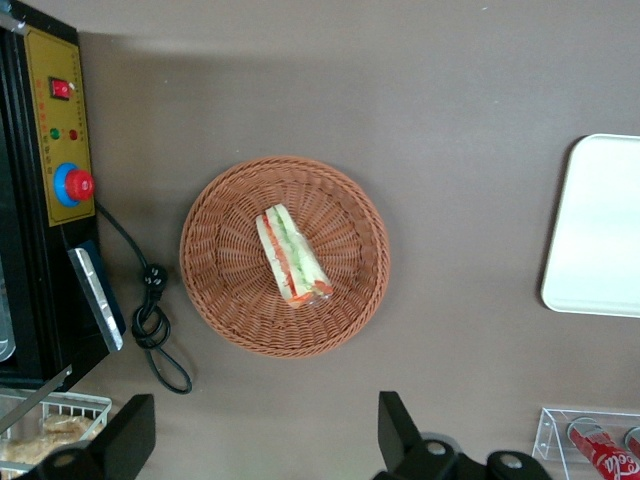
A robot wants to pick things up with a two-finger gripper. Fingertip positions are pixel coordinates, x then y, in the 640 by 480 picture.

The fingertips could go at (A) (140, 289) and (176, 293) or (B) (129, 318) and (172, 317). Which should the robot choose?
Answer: A

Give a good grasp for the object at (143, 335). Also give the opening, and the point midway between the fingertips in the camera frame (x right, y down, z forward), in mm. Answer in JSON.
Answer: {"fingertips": [[138, 295], [174, 298]], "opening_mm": 58, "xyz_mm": [-262, 82, 608]}

